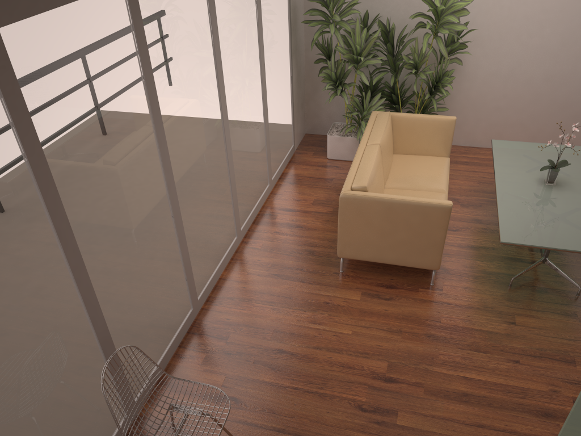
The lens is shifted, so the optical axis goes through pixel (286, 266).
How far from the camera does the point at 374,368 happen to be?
3581 millimetres

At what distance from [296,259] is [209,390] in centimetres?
159

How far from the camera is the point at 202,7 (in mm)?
3431

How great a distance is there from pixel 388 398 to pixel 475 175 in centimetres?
339

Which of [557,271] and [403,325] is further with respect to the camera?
[557,271]

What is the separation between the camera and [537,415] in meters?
3.23

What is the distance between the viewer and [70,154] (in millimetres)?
2359

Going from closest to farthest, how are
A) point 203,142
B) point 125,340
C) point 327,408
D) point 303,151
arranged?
point 125,340
point 327,408
point 203,142
point 303,151

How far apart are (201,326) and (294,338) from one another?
75 centimetres

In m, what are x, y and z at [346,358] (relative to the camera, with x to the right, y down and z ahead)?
(0.44, 0.67, 3.67)

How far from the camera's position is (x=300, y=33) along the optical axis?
232 inches

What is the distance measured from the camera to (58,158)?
90.0 inches

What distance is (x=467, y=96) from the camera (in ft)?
19.6

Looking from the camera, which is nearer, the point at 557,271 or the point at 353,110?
the point at 557,271

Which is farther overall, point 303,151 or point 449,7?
point 303,151

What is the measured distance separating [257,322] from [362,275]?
3.48 ft

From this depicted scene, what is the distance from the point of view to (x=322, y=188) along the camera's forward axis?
563 cm

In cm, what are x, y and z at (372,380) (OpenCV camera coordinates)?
(60, 80, 350)

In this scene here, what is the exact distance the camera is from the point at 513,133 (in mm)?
6089

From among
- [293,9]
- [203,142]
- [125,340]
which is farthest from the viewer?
[293,9]

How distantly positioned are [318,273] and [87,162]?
7.90ft

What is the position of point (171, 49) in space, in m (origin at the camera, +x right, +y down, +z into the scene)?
(-0.72, -1.35, 3.10)

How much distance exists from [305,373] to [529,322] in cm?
181
